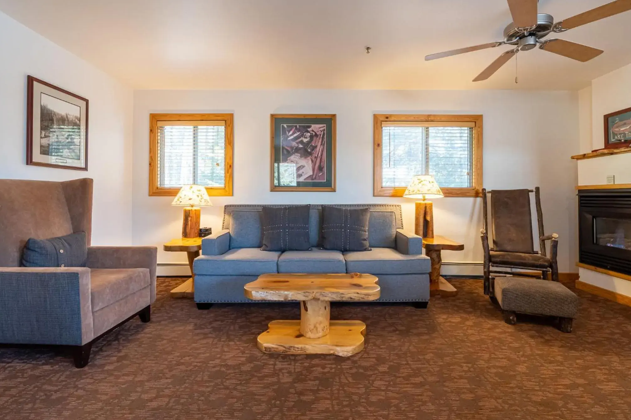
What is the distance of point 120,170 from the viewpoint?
370 cm

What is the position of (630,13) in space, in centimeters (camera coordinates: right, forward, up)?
(239, 235, 149)

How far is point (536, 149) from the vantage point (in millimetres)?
3987

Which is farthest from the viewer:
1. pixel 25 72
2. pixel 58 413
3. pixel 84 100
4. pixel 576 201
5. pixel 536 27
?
pixel 576 201

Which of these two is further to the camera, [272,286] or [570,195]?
[570,195]

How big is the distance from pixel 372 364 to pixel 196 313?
169 centimetres

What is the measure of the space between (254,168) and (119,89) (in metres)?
1.89

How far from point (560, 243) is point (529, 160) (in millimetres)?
1157

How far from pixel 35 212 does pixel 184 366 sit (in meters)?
1.66

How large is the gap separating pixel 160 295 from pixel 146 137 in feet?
6.87

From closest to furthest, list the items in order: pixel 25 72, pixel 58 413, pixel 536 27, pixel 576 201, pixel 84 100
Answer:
pixel 58 413 < pixel 536 27 < pixel 25 72 < pixel 84 100 < pixel 576 201

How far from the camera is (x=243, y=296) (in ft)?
9.15

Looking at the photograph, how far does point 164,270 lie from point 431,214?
137 inches

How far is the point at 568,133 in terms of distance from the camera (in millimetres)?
3983

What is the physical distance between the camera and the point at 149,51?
2.92 metres

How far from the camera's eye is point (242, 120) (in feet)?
13.0

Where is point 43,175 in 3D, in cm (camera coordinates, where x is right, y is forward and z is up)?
(-248, 268, 32)

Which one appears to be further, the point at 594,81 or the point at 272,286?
the point at 594,81

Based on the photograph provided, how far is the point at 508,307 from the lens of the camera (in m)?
2.49

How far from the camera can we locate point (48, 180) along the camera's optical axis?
8.96ft

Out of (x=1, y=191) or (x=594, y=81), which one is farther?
(x=594, y=81)

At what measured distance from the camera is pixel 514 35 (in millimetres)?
2102

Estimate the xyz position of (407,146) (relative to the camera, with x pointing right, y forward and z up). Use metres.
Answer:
(1.22, 4.01, 0.84)
